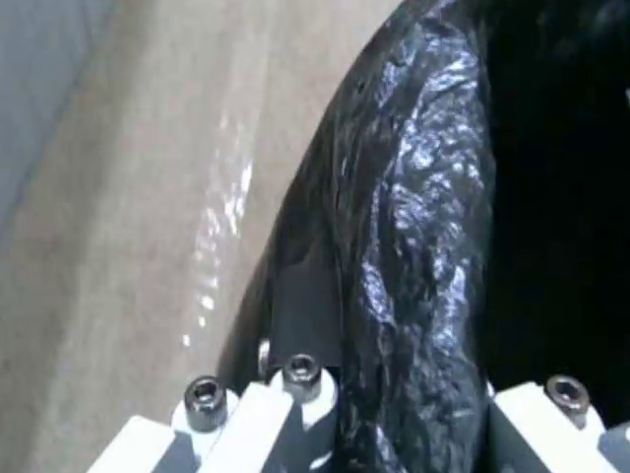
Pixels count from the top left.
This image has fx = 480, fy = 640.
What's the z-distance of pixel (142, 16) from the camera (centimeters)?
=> It's 56.6 centimeters away.
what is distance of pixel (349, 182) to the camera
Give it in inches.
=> Somewhere near 4.6 inches.
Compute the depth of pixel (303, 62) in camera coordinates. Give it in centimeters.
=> The camera is 55.2 centimeters from pixel (303, 62).
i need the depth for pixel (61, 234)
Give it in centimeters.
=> Close to 45.3 centimeters.
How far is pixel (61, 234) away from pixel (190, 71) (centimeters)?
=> Around 19.0 centimeters.
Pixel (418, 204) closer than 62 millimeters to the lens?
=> no
